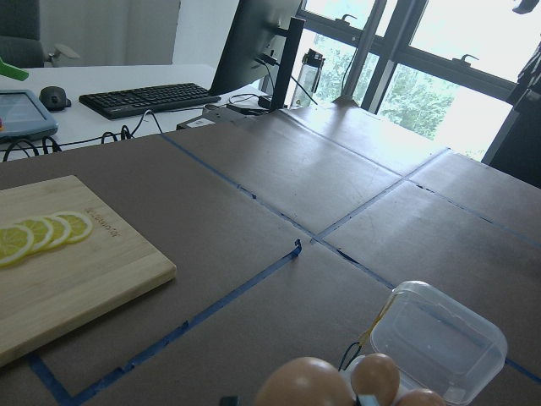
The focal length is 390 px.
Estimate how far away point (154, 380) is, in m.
0.360
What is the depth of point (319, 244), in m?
0.610
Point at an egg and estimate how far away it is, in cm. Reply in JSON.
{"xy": [307, 381], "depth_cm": 14.8}
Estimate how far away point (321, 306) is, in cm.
49.6
